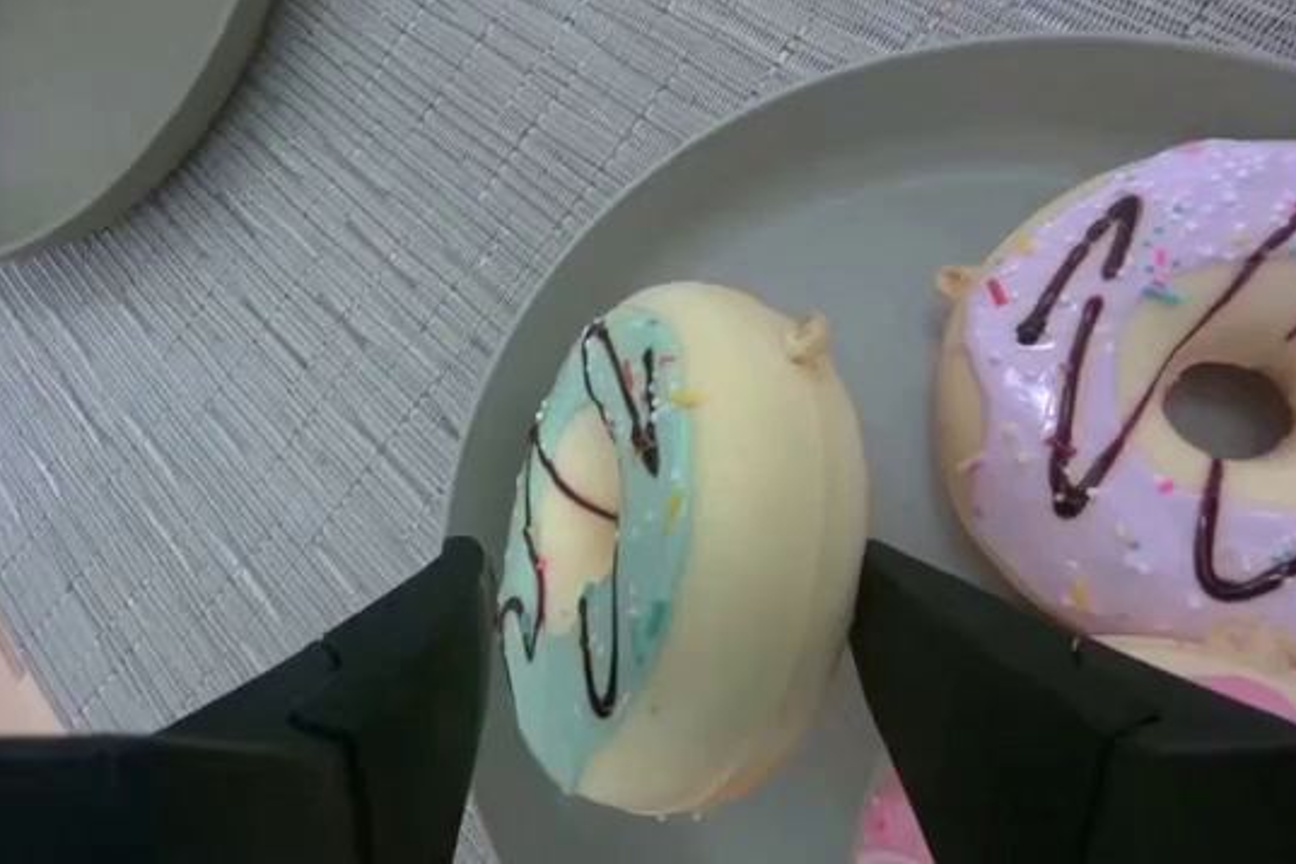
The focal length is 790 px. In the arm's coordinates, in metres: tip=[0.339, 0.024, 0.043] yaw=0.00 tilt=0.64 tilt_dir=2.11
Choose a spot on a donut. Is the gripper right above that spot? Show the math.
Donut: at (686, 529)
Spot straight below the gripper: (671, 568)
Gap right in the image ≈ 0.007 m
Gap up in the image ≈ 0.003 m
Image right, in the arm's axes = (cos(yaw), sin(yaw)) = (cos(0.00), sin(0.00)) = (1.000, 0.000)
Image up, in the arm's axes = (-sin(yaw), cos(yaw)) = (0.000, 1.000)
Move = gap right * image right + gap up * image up = 0.007 * (1.000, 0.000) + 0.003 * (0.000, 1.000) = (0.007, 0.003) m
New position = tip + move = (0.339, 0.024) + (0.007, 0.003) = (0.346, 0.027) m
Distance to move = sqrt(0.007^2 + 0.003^2) = 0.008 m
Lined up (within 0.02 m)? 0.008 < 0.02, so yes
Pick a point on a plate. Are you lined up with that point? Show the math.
Plate: at (870, 179)
Spot straight below the gripper: (671, 568)
Gap right in the image ≈ 0.028 m
Gap up in the image ≈ 0.077 m
Image right, in the arm's axes = (cos(yaw), sin(yaw)) = (cos(0.00), sin(0.00)) = (1.000, 0.000)
Image up, in the arm's axes = (-sin(yaw), cos(yaw)) = (0.000, 1.000)
Move = gap right * image right + gap up * image up = 0.028 * (1.000, 0.000) + 0.077 * (0.000, 1.000) = (0.028, 0.077) m
New position = tip + move = (0.339, 0.024) + (0.028, 0.077) = (0.367, 0.101) m
Distance to move = sqrt(0.028^2 + 0.077^2) = 0.082 m
Lined up (within 0.02 m)? 0.082 >= 0.02, so no
